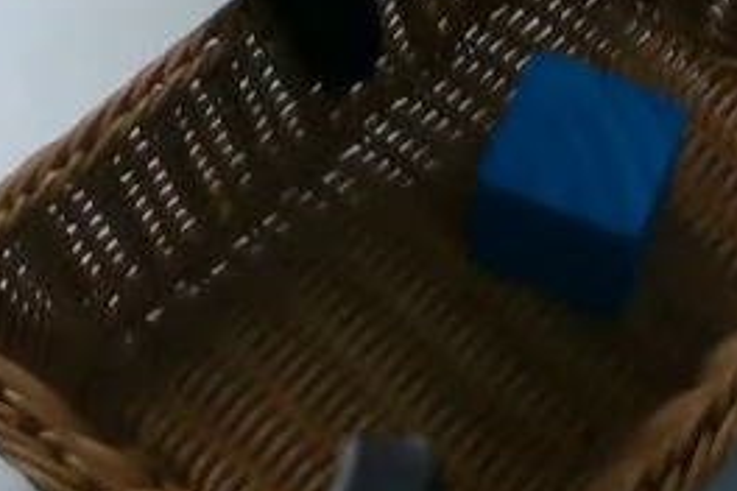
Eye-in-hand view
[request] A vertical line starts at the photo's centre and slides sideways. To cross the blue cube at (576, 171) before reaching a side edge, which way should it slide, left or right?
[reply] Right
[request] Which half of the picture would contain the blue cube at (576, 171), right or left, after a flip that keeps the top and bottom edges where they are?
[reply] Left
